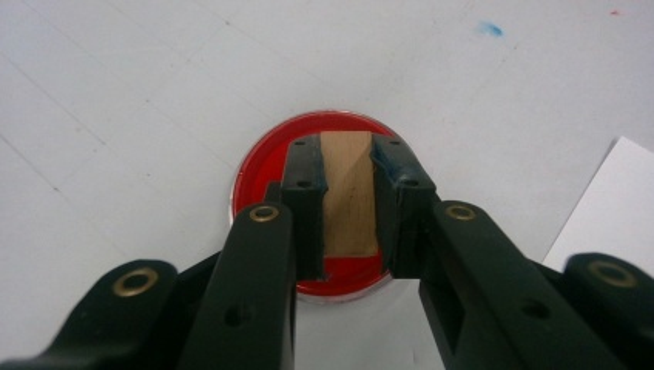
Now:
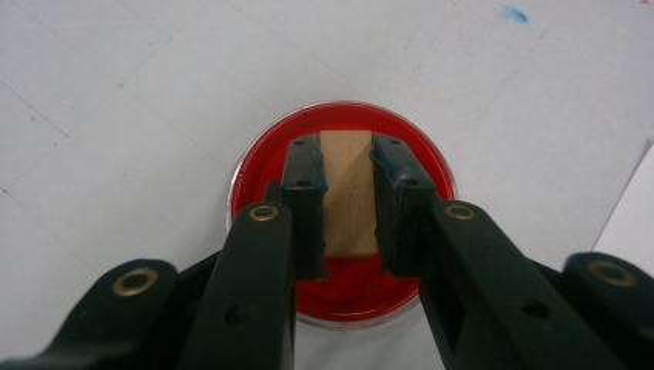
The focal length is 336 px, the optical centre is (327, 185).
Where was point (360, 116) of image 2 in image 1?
[343, 122]
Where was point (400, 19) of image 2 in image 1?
[385, 37]
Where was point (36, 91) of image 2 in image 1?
[81, 108]
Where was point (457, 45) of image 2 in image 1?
[436, 58]
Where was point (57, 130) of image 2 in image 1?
[96, 139]
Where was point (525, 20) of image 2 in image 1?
[500, 34]
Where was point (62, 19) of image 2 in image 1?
[102, 47]
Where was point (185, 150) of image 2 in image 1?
[198, 154]
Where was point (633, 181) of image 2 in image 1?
[596, 177]
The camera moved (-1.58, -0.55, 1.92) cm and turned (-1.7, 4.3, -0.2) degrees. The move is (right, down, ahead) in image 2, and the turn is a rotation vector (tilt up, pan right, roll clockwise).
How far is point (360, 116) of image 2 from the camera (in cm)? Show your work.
Same point in image 1: (343, 122)
Lens distortion: small
With the camera's turn undone = (343, 122) rotated by (1.7, -4.3, 0.2) degrees = (318, 112)
Parallax in x = 318 − 360 = -42 px
Pixels from centre = 318 − 327 = -9 px
Depth = (focal length × move right − pixels from centre × move ahead) / parallax = (336 × (-1.58) − (-9) × 1.92) / (-42) = (-530.88 − (-17.28)) / (-42) = -513.6 / (-42) = 12.2 cm
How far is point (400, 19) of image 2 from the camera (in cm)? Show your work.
Same point in image 1: (385, 37)
Lens distortion: small
With the camera's turn undone = (385, 37) rotated by (1.7, -4.3, 0.2) degrees = (360, 27)
Parallax in x = 360 − 400 = -40 px
Pixels from centre = 360 − 327 = 33 px
Depth = (focal length × move right − pixels from centre × move ahead) / parallax = (336 × (-1.58) − 33 × 1.92) / (-40) = (-530.88 − 63.36) / (-40) = -594.24 / (-40) = 14.9 cm
